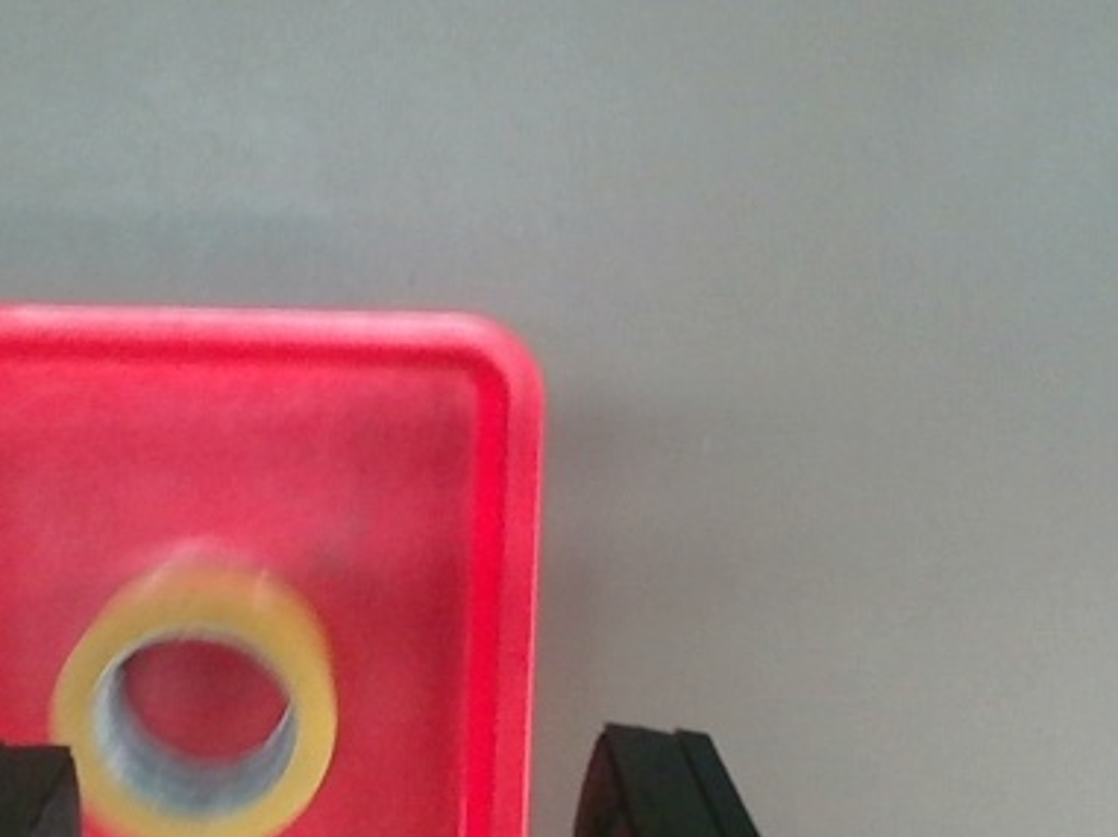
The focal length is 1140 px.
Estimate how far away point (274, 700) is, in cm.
50.5
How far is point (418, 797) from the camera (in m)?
0.515
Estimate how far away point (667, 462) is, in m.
0.504
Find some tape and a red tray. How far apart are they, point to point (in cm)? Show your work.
Tape: at (177, 806), depth ~ 47.0 cm
Red tray: at (347, 459), depth ~ 49.4 cm
Difference across the image ~ 15.9 cm
Depth difference = 49.4 - 47.0 = 2.4 cm
Straight-line distance = sqrt(difference across the image**2 + depth difference**2) = sqrt(15.9**2 + 2.4**2) = 16.1 cm
